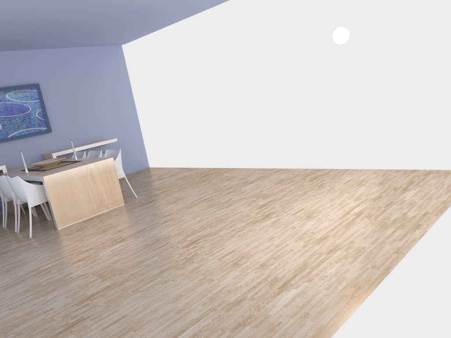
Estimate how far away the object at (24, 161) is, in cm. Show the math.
Edges: (21, 151), (26, 173)
Real size ~ 33.2 cm
Apparent size = sqrt((26 - 21)**2 + (173 - 151)**2) = 23 px
Focal length ~ 390 px
Distance = focal length * real size / apparent size = 390 * 33.2 / 23 = 563.0 cm
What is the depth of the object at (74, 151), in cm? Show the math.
Edges: (71, 139), (76, 160)
Real size ~ 35.5 cm
Apparent size = sqrt((76 - 71)**2 + (160 - 139)**2) = 22 px
Distance = focal length * real size / apparent size = 390 * 35.5 / 22 = 629.3 cm
